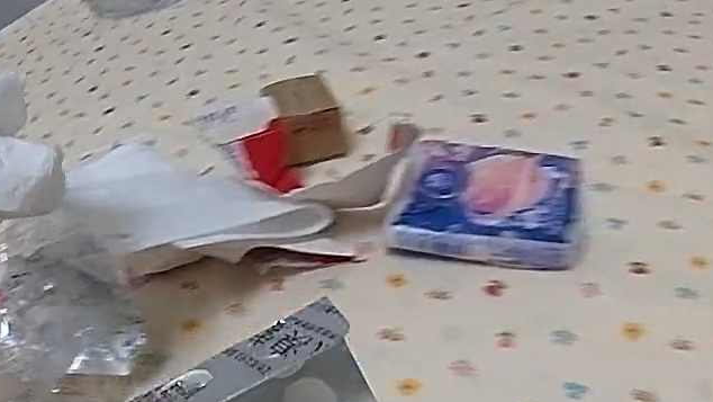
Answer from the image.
> Is the claim 'the blue tissue pack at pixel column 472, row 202 is not on the left side of the photo' correct?
yes
> To slide the blue tissue pack toward the centre of the photo, which side of it should I push, right or left?
right
